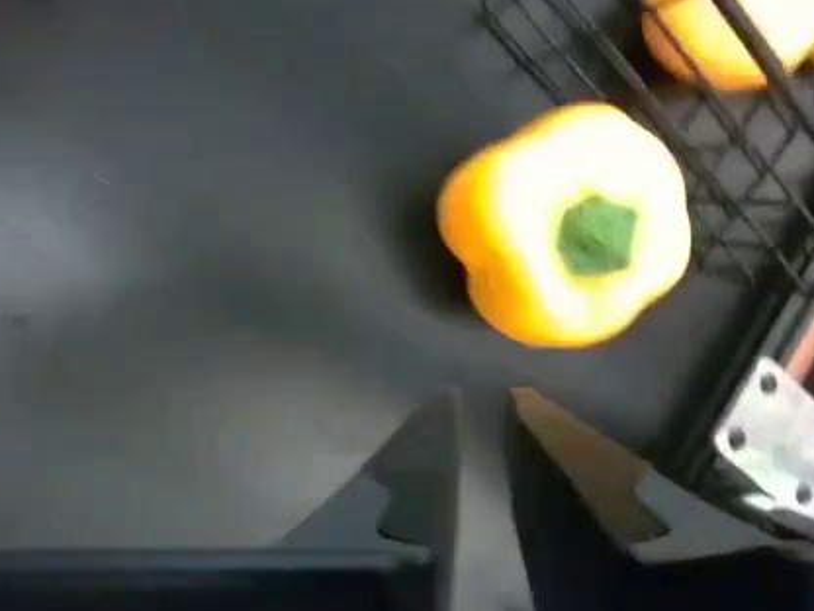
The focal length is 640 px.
What gripper opening do I need for the yellow pepper seen at (566,224)?
a: 0.18 meters
b: 0.26 meters
c: 0.08 meters
d: 0.12 meters
c
Tell me the distance from the viewpoint to the yellow pepper seen at (566,224).
a: 0.20 meters
b: 0.11 meters
a
